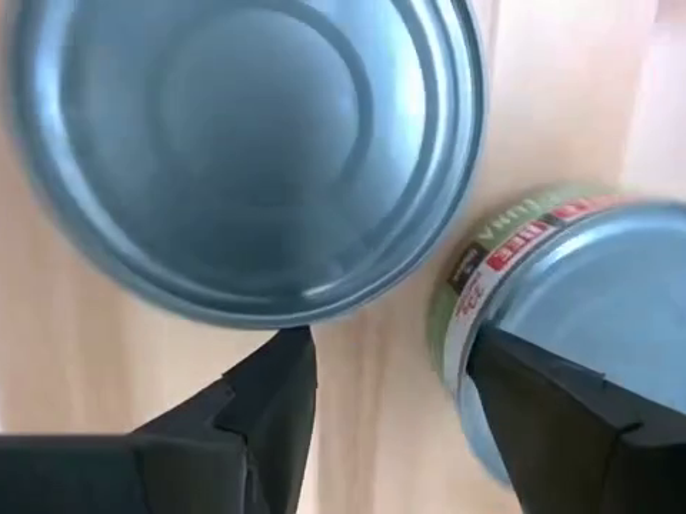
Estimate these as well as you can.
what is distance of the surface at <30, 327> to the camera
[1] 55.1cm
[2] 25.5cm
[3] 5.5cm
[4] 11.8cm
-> [4] 11.8cm
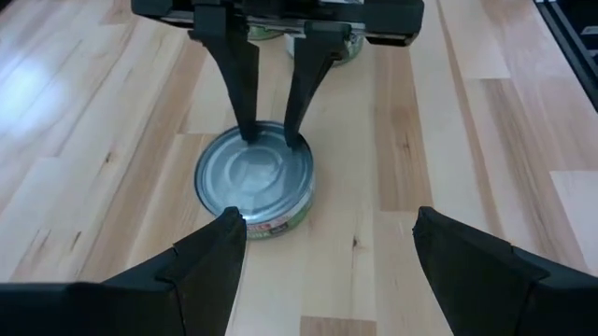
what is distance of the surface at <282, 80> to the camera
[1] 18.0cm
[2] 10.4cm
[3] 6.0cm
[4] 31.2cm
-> [4] 31.2cm
